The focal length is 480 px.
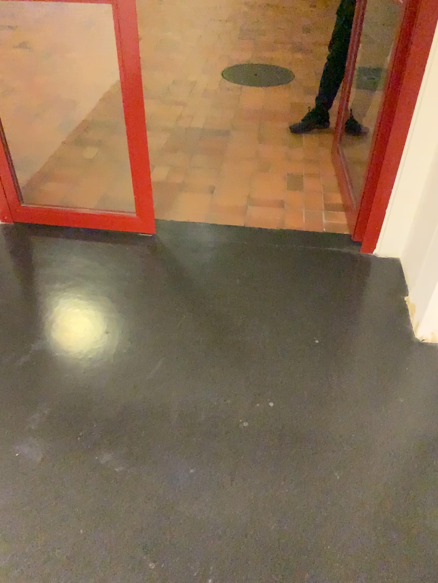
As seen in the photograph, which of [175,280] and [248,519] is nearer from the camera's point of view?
[248,519]

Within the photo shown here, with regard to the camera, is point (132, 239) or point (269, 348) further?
point (132, 239)

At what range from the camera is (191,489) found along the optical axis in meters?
1.42

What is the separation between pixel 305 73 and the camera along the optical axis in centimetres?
475

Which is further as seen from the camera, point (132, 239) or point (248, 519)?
point (132, 239)

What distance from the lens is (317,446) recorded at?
1.53 m

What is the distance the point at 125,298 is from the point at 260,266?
635mm

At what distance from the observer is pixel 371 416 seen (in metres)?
1.62

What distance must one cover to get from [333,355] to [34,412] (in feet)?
3.55

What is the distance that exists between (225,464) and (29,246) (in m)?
1.49

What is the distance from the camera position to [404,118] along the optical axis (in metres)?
1.89

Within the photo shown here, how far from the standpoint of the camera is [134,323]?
6.43 ft

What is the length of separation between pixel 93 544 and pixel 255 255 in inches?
55.9

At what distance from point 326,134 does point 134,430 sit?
264 cm

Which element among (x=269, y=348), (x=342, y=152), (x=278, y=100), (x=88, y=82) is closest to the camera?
(x=269, y=348)

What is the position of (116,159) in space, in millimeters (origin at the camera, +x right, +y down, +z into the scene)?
(-647, -802, 3084)

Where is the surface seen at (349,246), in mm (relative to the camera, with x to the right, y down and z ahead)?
(645, -194, 2387)

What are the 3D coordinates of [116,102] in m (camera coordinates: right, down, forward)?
(-0.83, -1.50, 3.96)

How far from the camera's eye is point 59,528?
52.5 inches

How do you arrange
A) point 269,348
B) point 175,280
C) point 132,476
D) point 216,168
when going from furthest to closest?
1. point 216,168
2. point 175,280
3. point 269,348
4. point 132,476

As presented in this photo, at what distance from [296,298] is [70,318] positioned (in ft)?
3.11

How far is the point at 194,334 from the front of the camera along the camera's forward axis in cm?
192

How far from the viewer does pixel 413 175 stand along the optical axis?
2.02m
